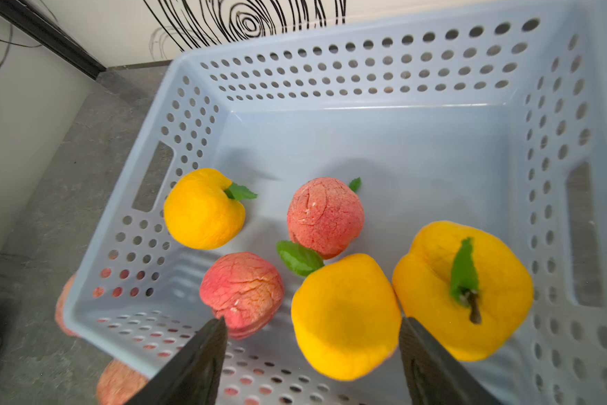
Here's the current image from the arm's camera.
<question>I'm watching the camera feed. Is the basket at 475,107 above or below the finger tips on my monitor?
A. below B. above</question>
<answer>B.</answer>
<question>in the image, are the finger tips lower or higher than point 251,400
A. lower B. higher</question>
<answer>B.</answer>
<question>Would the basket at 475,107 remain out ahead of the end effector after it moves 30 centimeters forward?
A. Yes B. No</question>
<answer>B.</answer>
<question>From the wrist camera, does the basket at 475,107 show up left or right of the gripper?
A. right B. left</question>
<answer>A.</answer>
